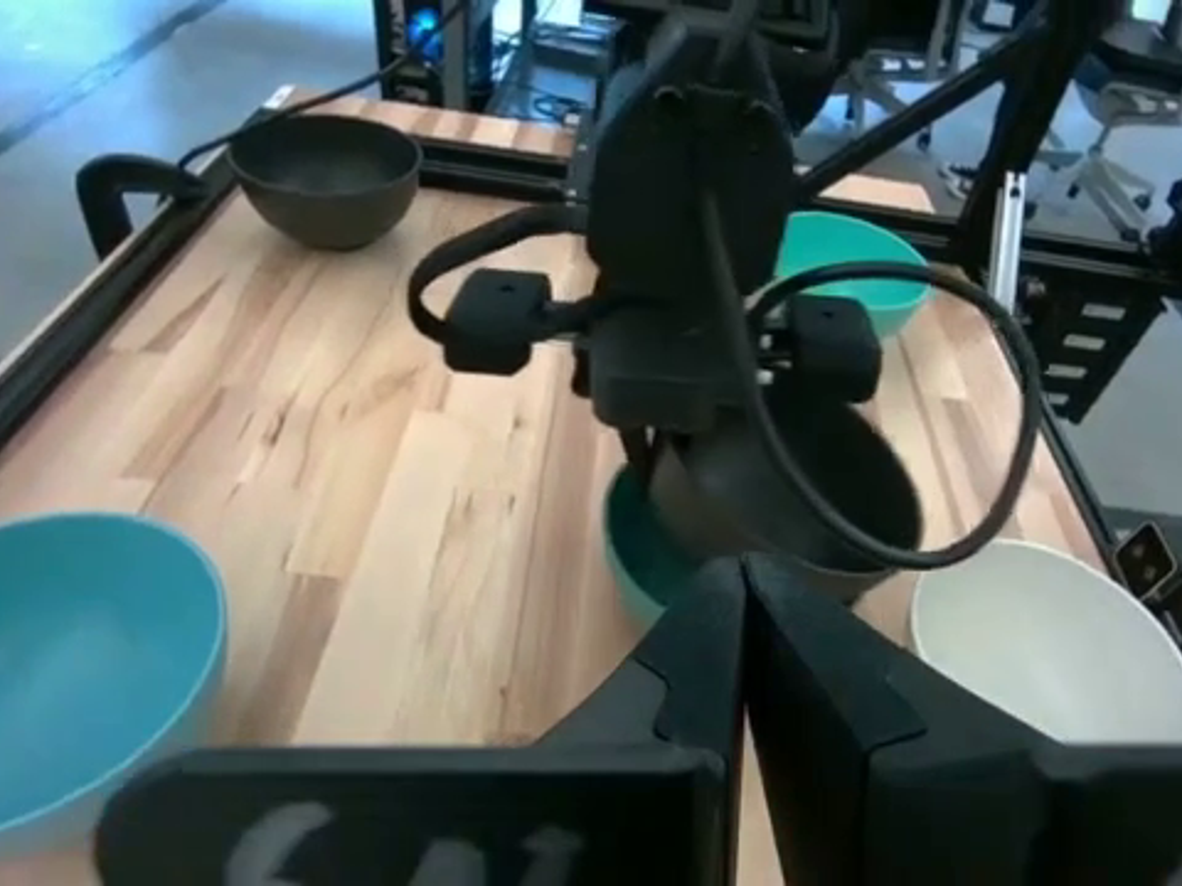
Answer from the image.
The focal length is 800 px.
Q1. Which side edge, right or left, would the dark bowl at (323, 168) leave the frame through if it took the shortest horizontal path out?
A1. left

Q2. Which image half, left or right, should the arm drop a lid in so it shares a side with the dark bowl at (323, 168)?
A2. left

